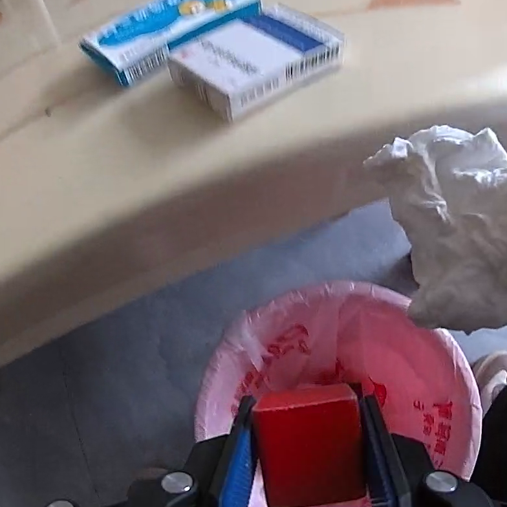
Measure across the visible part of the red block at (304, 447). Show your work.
Actual size ~ 2.8 cm
Endpoints: (256, 454), (361, 439)
Size in pixels = sqrt((361 - 256)**2 + (454 - 439)**2) = 106 px
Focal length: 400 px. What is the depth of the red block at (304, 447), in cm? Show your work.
Depth = focal length * actual size / size in pixels = 400 * 2.8 / 106 = 10.6 cm
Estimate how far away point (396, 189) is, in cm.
13.4
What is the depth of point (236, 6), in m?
0.201
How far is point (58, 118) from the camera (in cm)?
19.2
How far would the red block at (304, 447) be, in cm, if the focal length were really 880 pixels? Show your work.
Depth = focal length * actual size / size in pixels = 880 * 2.8 / 106 = 23.2 cm
